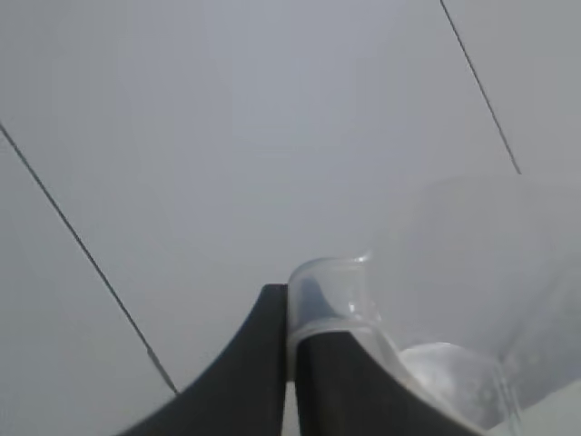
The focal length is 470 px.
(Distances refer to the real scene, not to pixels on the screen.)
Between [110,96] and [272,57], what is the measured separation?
0.139 m

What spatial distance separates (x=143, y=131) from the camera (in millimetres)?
397

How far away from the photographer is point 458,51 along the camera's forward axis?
1.376 ft

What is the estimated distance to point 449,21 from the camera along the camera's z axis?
0.417 meters

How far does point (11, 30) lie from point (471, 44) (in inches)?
15.10

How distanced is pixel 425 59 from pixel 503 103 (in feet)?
0.268

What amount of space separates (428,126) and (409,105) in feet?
0.085

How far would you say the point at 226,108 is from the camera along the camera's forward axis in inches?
15.83

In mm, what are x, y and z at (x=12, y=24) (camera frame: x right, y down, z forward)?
(-226, -144, 377)

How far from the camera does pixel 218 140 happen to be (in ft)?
1.326

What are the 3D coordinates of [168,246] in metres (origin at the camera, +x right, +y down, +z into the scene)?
(-0.111, 0.035, 0.409)

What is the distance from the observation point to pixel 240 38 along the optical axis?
15.65 inches

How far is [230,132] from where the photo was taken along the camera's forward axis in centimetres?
40.5

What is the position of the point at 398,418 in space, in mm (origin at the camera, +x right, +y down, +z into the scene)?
(14, 29, 64)

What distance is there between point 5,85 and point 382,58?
31.3 centimetres

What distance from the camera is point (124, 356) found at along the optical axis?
16.46 inches

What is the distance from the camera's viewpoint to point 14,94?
38.2 centimetres

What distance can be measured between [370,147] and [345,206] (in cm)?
5.7
